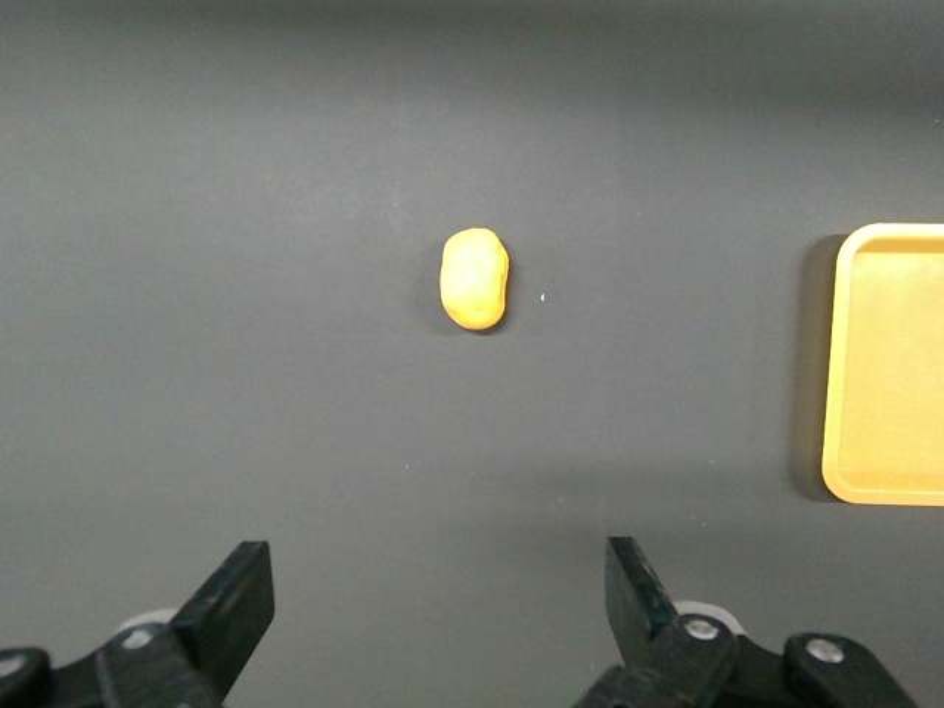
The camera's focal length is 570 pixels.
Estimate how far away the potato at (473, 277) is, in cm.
52.0
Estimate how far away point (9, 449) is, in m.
0.60
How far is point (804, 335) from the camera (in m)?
0.55
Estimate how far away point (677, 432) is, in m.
0.57
